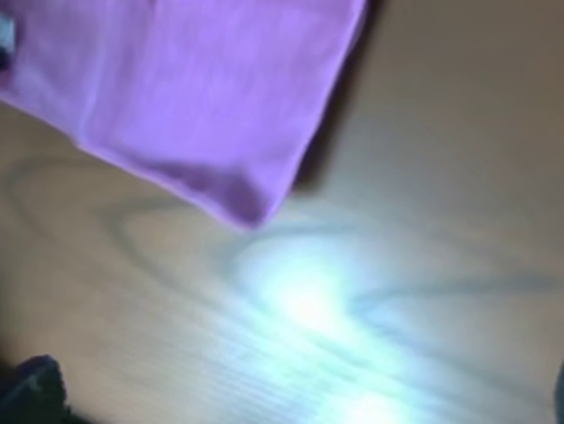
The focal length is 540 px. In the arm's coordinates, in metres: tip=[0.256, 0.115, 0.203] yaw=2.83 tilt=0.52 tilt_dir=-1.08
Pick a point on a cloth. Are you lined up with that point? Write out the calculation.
Cloth: pixel (184, 5)
Spot straight below the gripper: (456, 238)
Gap right in the picture ~ -0.172 m
Gap up in the picture ~ 0.140 m
Picture right, in the arm's axes = (cos(yaw), sin(yaw)) = (cos(2.83), sin(2.83)) = (-0.952, 0.307)
Picture up, in the arm's axes = (-sin(yaw), cos(yaw)) = (-0.307, -0.952)
Move = gap right * picture right + gap up * picture up = -0.172 * (-0.952, 0.307) + 0.140 * (-0.307, -0.952) = (0.121, -0.186) m
Goal = tip + move = (0.256, 0.115) + (0.121, -0.186) = (0.377, -0.071) m
Distance to move = sqrt(0.121**2 + (-0.186)**2) = 0.222 m
Lined up (within 0.02 m)? 0.222 >= 0.02, so no
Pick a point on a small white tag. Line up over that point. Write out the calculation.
Small white tag: pixel (0, 30)
Spot straight below the gripper: (456, 238)
Gap right in the picture ~ -0.337 m
Gap up in the picture ~ 0.138 m
Picture right, in the arm's axes = (cos(yaw), sin(yaw)) = (cos(2.83), sin(2.83)) = (-0.952, 0.307)
Picture up, in the arm's axes = (-sin(yaw), cos(yaw)) = (-0.307, -0.952)
Move = gap right * picture right + gap up * picture up = -0.337 * (-0.952, 0.307) + 0.138 * (-0.307, -0.952) = (0.278, -0.235) m
Goal = tip + move = (0.256, 0.115) + (0.278, -0.235) = (0.534, -0.120) m
Distance to move = sqrt(0.278**2 + (-0.235)**2) = 0.364 m
Already lined up (within 0.02 m)? 0.364 >= 0.02, so no
